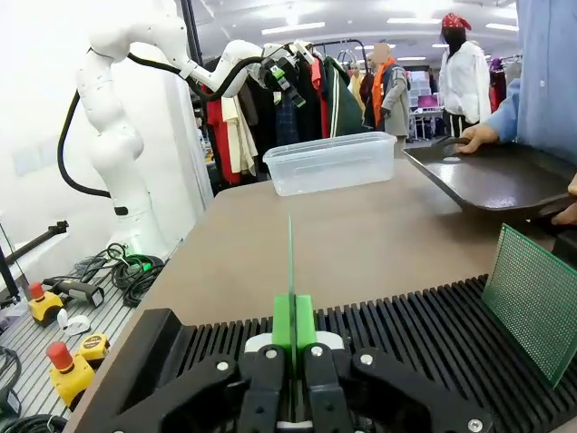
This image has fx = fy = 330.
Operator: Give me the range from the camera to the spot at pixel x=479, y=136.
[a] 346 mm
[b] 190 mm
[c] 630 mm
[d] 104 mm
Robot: [c] 630 mm
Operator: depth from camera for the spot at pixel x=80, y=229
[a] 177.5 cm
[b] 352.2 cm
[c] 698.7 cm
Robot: [a] 177.5 cm
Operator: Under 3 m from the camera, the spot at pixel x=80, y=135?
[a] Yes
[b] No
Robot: [a] Yes
